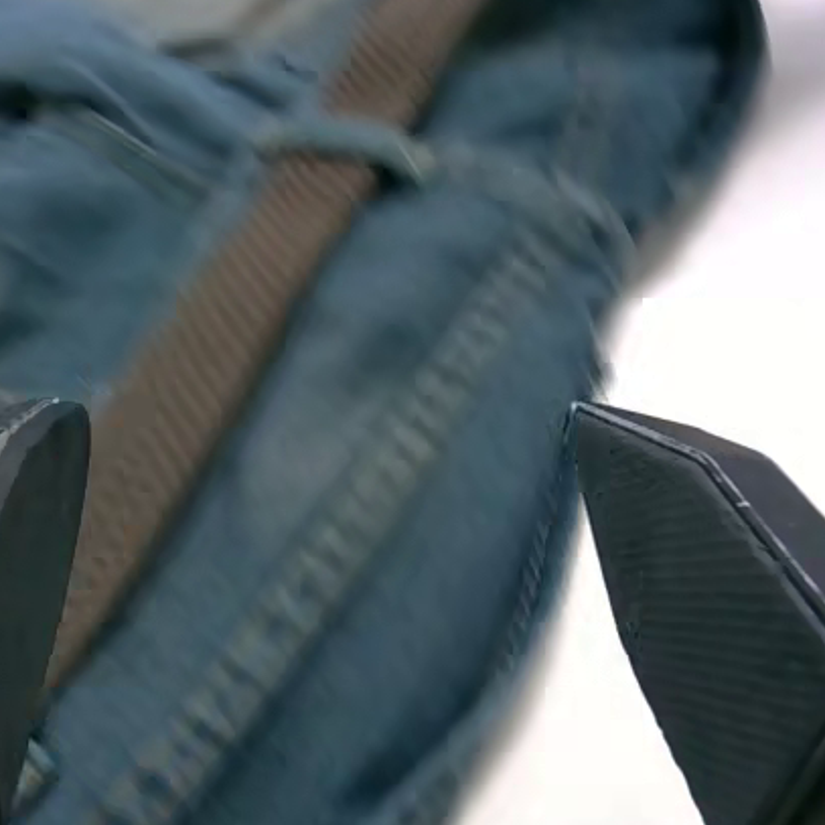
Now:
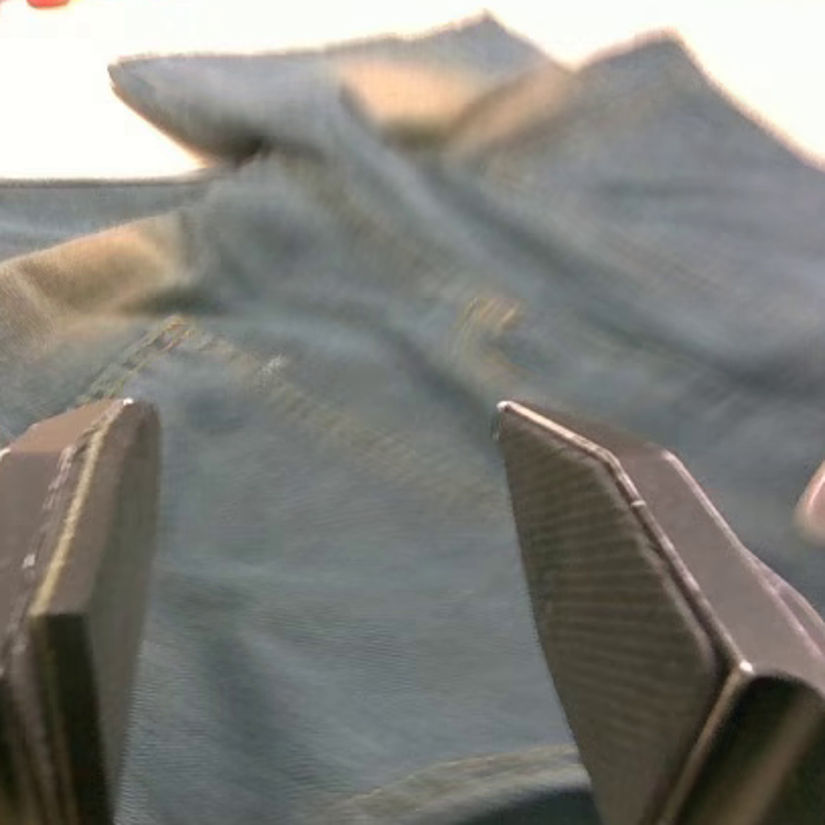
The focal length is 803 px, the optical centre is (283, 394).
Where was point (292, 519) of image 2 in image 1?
out of view
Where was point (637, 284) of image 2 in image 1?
[231, 100]
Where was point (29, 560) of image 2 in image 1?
on the gripper
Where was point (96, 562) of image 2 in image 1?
on the gripper
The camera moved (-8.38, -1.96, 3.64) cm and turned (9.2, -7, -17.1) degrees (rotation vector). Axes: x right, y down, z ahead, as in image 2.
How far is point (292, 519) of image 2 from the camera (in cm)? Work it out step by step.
In image 1: out of view, so can't triangulate
Depth by eye ≈ 21.1 cm
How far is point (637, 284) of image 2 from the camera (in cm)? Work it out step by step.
In image 1: (231, 100)
Lens distortion: small
Corrected for the turn = (231, 100) rotated by (-9.2, 7, 17.1) degrees = (395, 248)
Parallax in x = 395 − 637 = -242 px
Pixels from centre = 395 − 283 = 112 px
Depth = (focal length × move right − pixels from centre × move ahead) ÷ parallax = (803 × (-8.38) − 112 × 3.64) ÷ (-242) = (-6729.14 − 407.68) ÷ (-242) = -7136.82 ÷ (-242) = 29.5 cm
